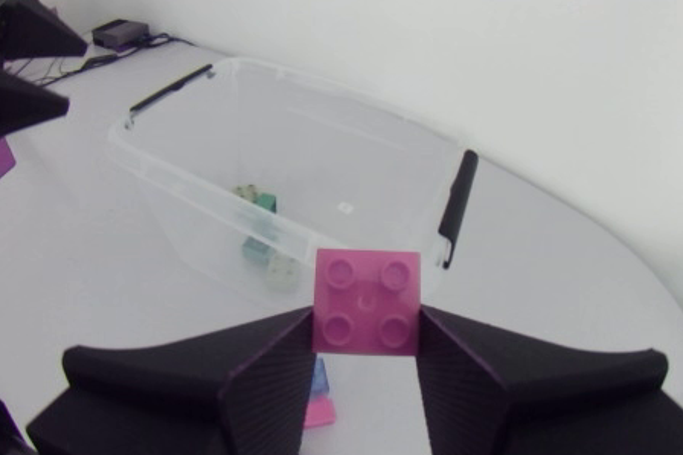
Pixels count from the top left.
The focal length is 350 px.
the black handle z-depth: 223 millimeters
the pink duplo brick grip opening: 31 millimeters
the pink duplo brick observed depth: 99 millimeters
